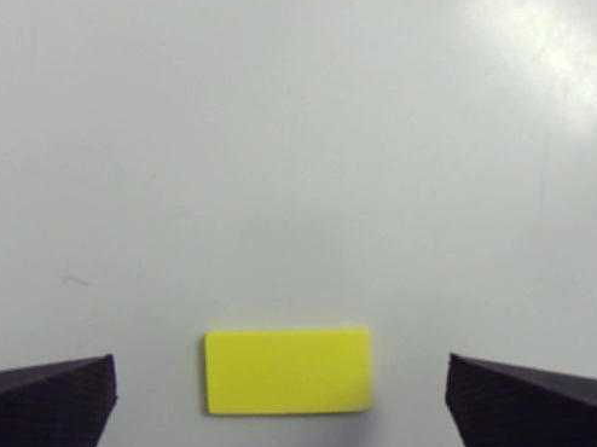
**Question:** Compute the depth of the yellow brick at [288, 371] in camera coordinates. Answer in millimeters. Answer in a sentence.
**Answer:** The yellow brick at [288, 371] appears at a camera distance of 136 mm.

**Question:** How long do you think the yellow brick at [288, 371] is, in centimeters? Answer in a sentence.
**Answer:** Measured along its longest side, the yellow brick at [288, 371] is about 4.3 cm.

